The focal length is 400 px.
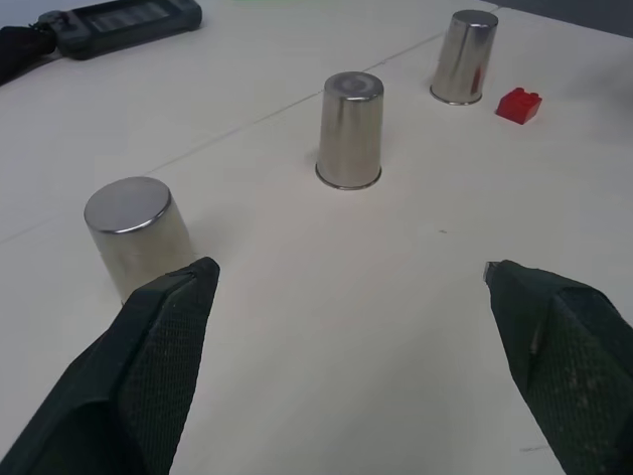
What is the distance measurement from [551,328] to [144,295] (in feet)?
0.250

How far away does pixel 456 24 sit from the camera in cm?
38.0

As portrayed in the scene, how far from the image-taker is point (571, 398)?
0.220ft

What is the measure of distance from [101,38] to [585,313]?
0.595 meters

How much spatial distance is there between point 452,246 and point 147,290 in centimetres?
24.4

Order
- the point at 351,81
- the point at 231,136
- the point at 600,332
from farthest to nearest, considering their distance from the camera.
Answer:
the point at 231,136
the point at 351,81
the point at 600,332

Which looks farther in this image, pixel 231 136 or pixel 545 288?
pixel 231 136

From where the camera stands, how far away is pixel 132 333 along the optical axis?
64 millimetres

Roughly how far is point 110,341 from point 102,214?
6.59 inches

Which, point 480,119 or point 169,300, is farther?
point 480,119

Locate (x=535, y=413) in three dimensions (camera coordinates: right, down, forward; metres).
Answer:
(0.044, 0.035, 0.078)

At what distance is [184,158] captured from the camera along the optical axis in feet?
1.173

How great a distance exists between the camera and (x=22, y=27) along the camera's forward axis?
0.476m

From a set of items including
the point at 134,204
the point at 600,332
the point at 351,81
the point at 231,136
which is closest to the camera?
the point at 600,332

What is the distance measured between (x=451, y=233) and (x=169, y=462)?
0.845ft

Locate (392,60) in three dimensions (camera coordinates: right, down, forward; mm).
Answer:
(95, -219, 489)

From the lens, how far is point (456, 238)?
289 millimetres

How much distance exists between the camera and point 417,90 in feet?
1.450

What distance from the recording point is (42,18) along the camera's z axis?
1.580ft

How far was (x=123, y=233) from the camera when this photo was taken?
0.666 feet

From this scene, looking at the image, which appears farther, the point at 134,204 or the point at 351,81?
the point at 351,81

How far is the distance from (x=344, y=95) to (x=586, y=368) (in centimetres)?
25.4

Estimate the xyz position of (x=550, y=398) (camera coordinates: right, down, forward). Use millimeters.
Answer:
(44, 30, 73)
